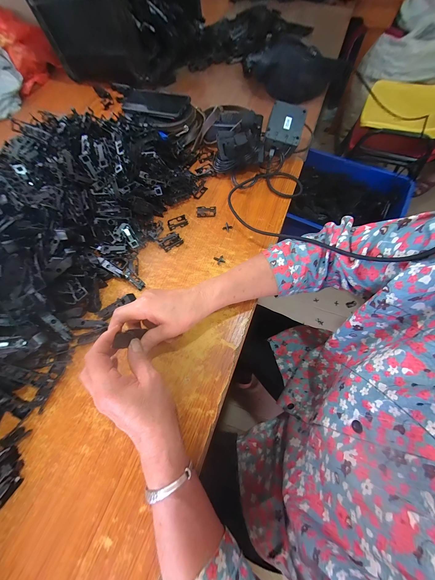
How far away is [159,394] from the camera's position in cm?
23.4

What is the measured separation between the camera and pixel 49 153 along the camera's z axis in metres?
0.364

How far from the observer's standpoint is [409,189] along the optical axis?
87.9 centimetres

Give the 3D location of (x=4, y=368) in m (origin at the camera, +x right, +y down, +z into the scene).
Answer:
(-0.303, 0.111, 0.300)

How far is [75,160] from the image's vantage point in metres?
0.367

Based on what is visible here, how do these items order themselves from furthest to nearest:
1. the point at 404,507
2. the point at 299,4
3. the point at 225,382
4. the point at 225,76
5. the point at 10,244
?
the point at 299,4 > the point at 225,76 > the point at 10,244 > the point at 225,382 > the point at 404,507

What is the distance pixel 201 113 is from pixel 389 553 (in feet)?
2.564

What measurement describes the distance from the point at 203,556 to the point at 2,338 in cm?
35.2

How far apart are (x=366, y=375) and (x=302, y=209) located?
80.2cm

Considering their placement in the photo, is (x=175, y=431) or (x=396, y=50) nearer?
(x=175, y=431)

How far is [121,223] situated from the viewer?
39.3 cm

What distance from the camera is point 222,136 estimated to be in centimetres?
43.5

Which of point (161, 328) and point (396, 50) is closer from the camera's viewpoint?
point (161, 328)

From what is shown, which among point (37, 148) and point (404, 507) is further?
point (37, 148)

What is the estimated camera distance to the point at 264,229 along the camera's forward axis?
0.413 m

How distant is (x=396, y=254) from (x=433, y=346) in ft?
0.332

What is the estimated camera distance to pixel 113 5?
0.516 m

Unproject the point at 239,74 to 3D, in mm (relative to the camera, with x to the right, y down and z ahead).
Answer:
(71, -692, 678)

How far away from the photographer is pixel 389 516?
174 mm

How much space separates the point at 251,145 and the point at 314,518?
0.581 metres

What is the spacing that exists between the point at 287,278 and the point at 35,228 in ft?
1.437

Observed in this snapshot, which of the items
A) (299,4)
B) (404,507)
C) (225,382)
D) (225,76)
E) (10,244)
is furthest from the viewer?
(299,4)

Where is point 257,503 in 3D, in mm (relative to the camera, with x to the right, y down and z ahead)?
(66, 353, 348)
